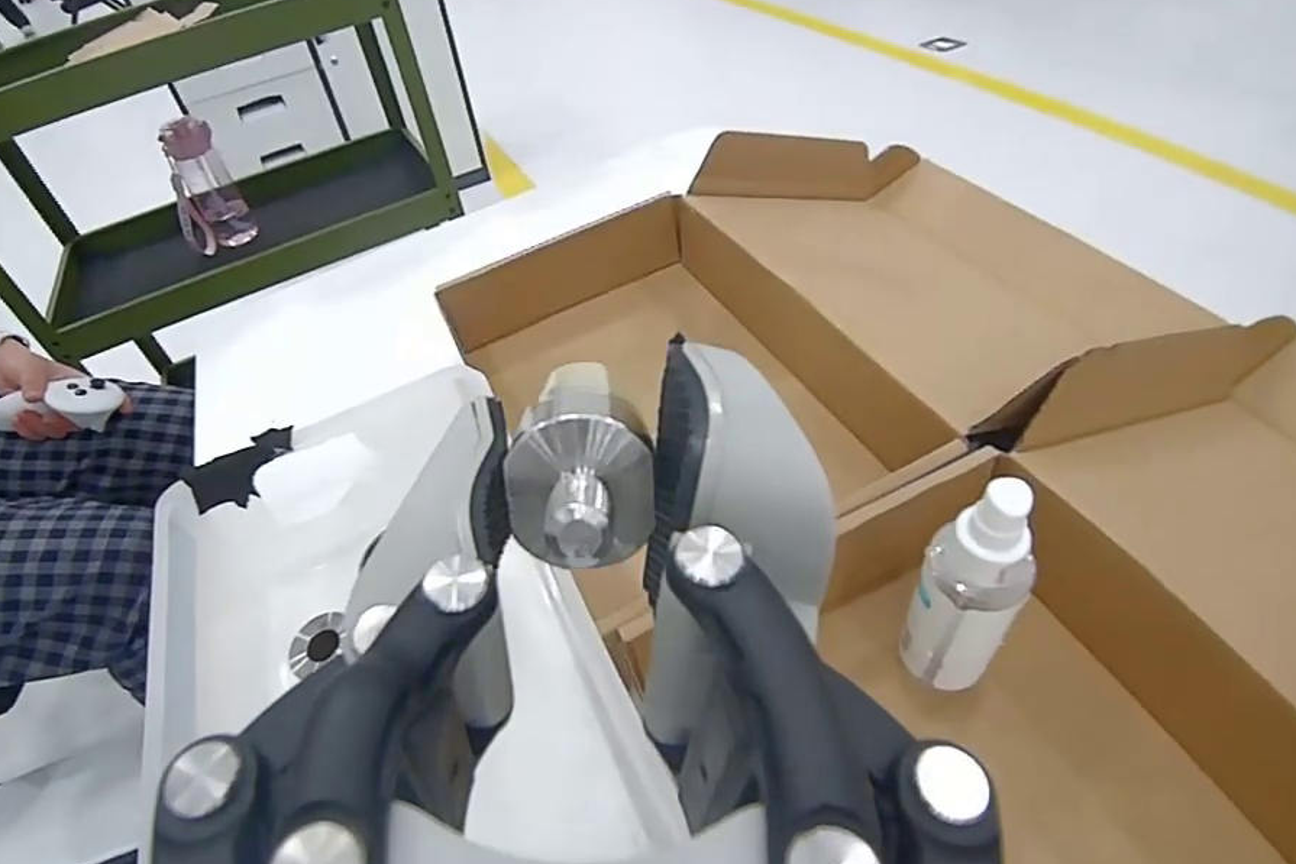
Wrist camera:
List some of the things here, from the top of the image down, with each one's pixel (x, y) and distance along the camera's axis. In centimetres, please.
- clear plastic bottle: [213, 214]; 116.6 cm
- clear plastic bottle: [978, 572]; 25.6 cm

